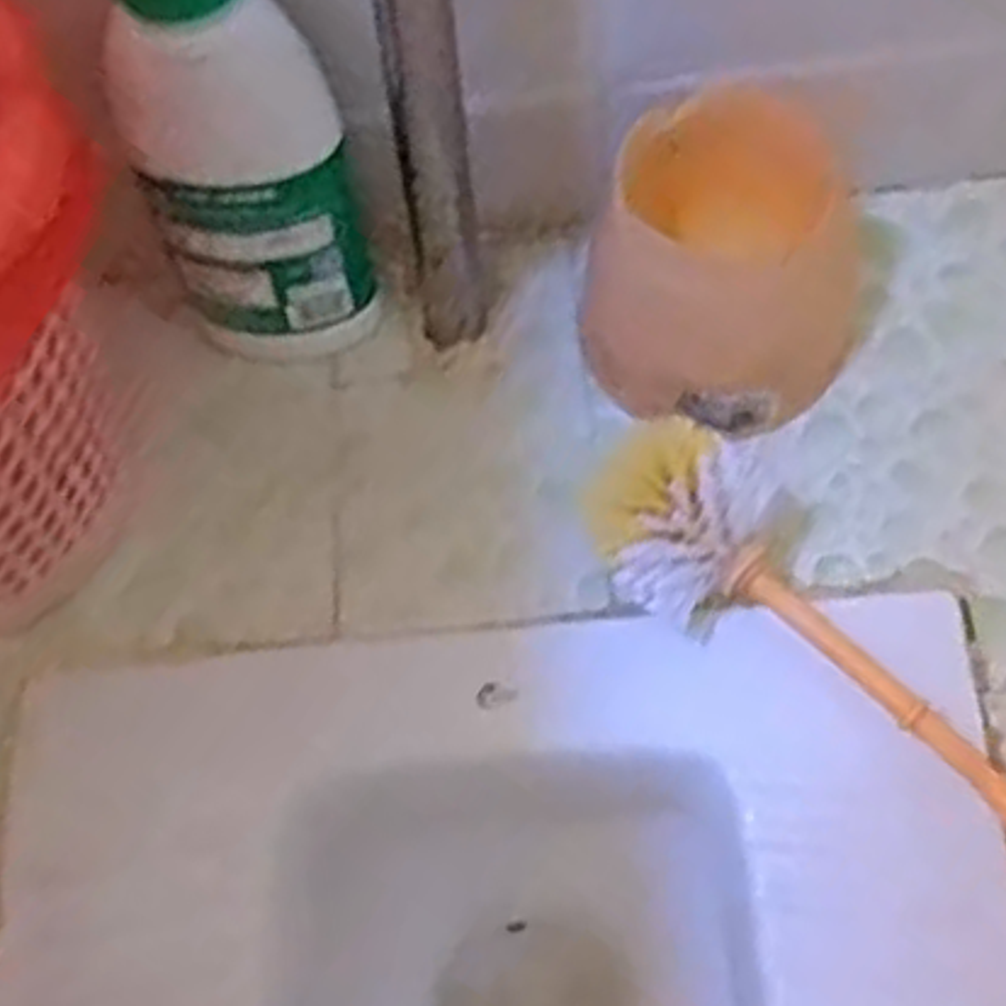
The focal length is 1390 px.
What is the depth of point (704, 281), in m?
0.597
